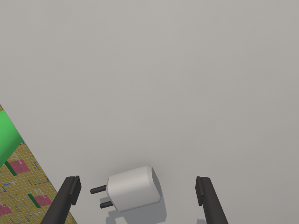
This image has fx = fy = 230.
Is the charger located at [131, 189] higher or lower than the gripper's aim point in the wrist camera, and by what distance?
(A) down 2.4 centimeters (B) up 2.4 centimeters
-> A
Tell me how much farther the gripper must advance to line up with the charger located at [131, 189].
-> 1.4 centimeters
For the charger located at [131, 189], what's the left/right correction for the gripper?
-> Left 0.6 centimeters
